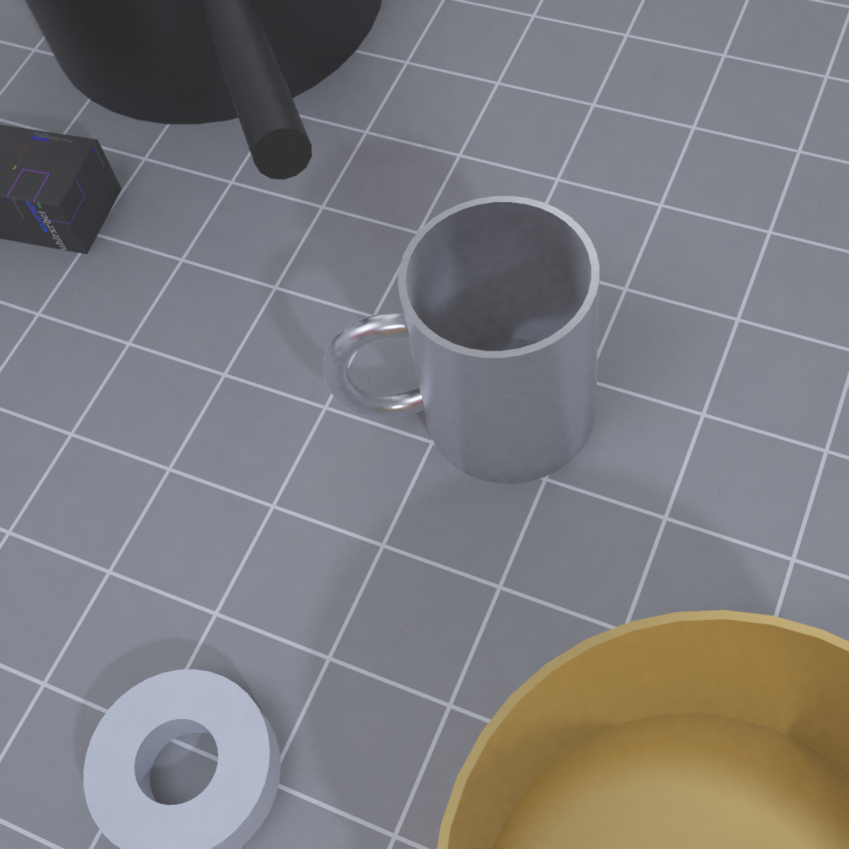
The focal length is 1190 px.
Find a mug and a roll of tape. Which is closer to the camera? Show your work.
Mug: pixel (491, 303), depth ≈ 51.7 cm
Roll of tape: pixel (146, 734), depth ≈ 45.2 cm
Comparison: 45.2 < 51.7
Closer to the camera: roll of tape
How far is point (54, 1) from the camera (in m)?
0.58
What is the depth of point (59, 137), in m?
0.59
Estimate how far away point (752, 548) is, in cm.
48.3
